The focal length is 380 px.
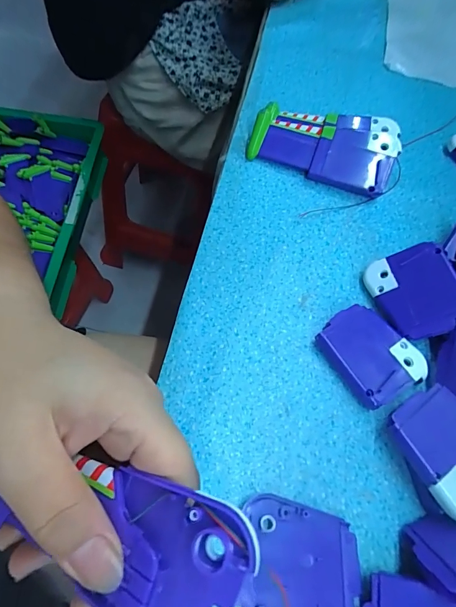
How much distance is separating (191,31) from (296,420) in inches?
21.23

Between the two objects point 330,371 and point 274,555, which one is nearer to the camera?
point 274,555

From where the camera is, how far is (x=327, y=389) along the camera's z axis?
23.9cm

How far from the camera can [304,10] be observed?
43.5cm

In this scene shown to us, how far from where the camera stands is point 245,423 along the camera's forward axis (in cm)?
22.6

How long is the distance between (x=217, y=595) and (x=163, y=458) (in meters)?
0.045

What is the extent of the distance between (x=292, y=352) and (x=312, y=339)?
1.7 centimetres

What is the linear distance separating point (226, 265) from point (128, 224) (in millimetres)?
729

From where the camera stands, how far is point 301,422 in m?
0.229

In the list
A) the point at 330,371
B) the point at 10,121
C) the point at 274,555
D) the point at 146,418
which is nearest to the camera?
the point at 146,418

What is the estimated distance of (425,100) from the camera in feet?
1.231

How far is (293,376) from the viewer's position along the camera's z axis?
24.1cm

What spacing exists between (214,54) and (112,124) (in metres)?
0.302

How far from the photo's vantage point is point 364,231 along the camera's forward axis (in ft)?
0.976

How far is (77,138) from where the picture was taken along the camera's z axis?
0.657 m

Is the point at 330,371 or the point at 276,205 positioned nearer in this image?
the point at 330,371

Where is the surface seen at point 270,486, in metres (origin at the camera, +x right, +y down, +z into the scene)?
(0.024, 0.103, 0.212)

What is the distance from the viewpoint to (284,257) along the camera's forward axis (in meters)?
0.282

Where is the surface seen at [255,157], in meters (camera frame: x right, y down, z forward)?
(0.023, -0.124, 0.317)

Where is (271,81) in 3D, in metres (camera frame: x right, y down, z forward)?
(0.044, -0.225, 0.376)

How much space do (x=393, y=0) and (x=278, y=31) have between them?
166mm

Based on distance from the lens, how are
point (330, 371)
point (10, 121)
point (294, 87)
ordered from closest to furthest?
point (330, 371) → point (294, 87) → point (10, 121)

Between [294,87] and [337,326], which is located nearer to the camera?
[337,326]
